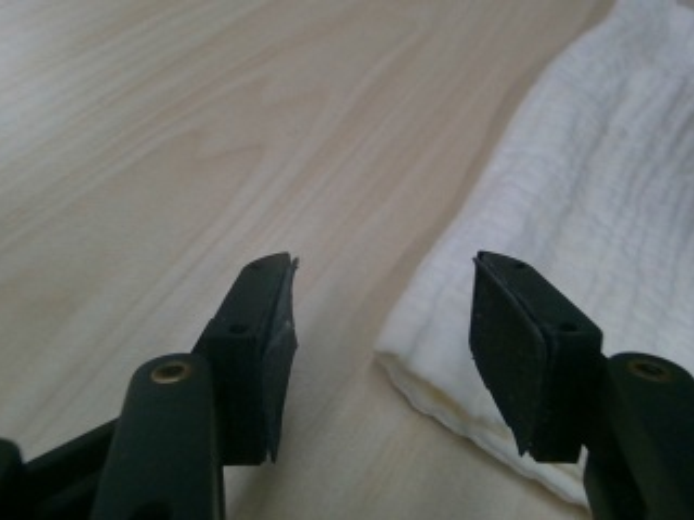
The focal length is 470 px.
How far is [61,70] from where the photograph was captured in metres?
0.173

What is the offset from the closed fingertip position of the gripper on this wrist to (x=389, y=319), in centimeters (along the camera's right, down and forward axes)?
(0.6, 1.1, 3.6)

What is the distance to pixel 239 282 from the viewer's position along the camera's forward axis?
0.089 meters

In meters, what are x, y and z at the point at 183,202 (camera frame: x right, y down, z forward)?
(-0.054, -0.019, 0.155)

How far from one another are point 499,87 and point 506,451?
0.161 m

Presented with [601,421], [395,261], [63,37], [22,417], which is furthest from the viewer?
[63,37]

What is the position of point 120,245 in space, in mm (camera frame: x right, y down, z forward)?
(-70, -4, 143)

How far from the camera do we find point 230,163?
167 millimetres

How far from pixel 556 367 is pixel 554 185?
139 millimetres

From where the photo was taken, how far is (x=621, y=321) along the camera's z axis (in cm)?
16.4

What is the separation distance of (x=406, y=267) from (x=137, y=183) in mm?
94

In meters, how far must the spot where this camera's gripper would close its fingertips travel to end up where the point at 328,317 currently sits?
0.036

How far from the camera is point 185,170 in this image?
162 millimetres

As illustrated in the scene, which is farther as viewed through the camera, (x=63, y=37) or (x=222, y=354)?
(x=63, y=37)

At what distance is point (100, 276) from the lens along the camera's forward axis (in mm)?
137

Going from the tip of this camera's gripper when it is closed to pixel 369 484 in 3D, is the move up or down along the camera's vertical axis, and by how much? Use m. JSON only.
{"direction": "down", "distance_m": 0.052}

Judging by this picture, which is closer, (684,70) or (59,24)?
(59,24)

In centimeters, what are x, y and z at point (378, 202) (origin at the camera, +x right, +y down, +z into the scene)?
(1.1, -2.1, 17.2)

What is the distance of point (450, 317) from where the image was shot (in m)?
0.153

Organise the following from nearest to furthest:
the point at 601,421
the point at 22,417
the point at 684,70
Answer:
the point at 601,421 < the point at 22,417 < the point at 684,70

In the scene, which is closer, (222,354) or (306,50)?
(222,354)

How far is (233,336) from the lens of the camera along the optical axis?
7.1cm

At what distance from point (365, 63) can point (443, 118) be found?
0.043 m

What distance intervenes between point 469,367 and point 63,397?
4.49 inches

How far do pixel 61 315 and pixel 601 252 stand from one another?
0.184 m

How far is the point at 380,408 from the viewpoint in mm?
135

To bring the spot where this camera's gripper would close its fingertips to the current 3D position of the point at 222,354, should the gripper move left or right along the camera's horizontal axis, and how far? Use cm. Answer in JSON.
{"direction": "left", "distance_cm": 2.7}
